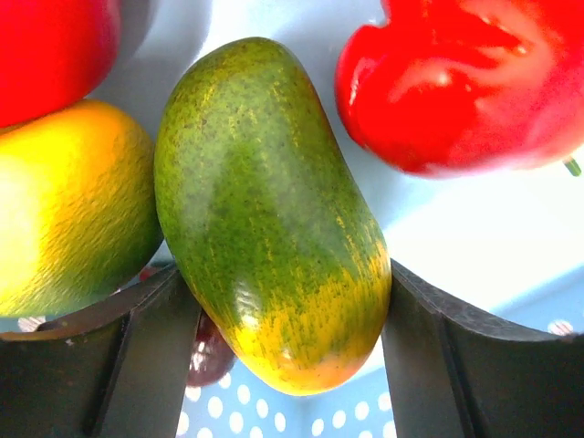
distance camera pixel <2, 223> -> about 92 millimeters
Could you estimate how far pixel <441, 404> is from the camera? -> about 70 millimeters
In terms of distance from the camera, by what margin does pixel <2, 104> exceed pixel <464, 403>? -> about 30 millimeters
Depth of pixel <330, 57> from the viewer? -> about 129 millimeters
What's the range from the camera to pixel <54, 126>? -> about 101 millimeters
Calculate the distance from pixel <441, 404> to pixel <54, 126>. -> about 121 millimeters
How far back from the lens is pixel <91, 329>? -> about 68 millimeters
